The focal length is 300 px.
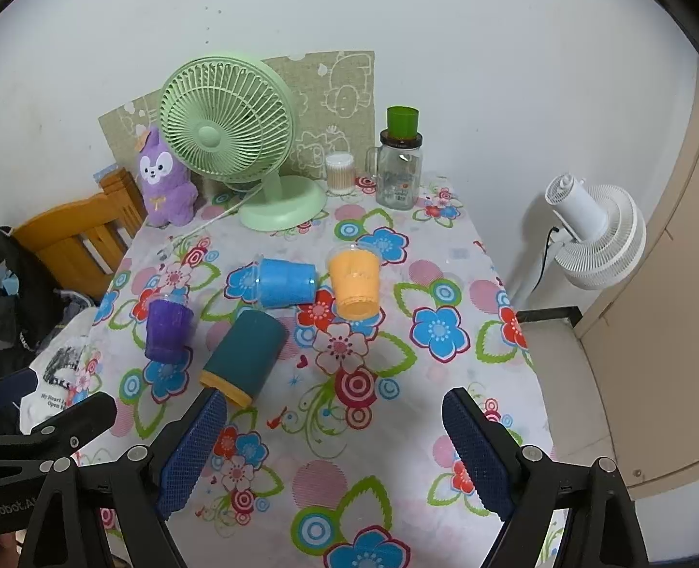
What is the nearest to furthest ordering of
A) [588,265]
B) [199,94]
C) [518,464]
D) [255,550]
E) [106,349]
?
[518,464] < [255,550] < [199,94] < [106,349] < [588,265]

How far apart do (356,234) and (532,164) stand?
524 millimetres

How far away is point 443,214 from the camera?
53.9cm

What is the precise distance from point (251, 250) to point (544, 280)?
108.8 cm

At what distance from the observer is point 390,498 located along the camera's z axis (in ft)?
0.808

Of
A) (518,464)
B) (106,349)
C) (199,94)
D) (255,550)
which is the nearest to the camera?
(518,464)

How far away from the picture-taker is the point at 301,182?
0.586 m

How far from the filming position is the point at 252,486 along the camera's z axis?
0.834ft

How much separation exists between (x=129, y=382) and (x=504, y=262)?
101.3 centimetres

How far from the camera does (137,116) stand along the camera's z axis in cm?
44.5

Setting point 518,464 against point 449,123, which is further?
point 449,123

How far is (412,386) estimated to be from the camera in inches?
12.94

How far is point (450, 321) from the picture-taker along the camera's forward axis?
1.262ft

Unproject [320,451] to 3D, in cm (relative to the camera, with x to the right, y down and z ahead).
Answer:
(-3.0, 17.9, 28.2)

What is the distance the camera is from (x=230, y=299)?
0.422 metres

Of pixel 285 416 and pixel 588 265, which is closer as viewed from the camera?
pixel 285 416

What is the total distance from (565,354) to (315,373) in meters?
1.310

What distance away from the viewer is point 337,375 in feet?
1.118

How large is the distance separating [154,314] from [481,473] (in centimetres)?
39.2

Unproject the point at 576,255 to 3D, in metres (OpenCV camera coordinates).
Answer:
(0.550, -0.082, 0.566)

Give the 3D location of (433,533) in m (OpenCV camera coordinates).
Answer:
(0.091, 0.251, 0.216)

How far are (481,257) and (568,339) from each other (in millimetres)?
1122

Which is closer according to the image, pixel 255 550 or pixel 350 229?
pixel 255 550
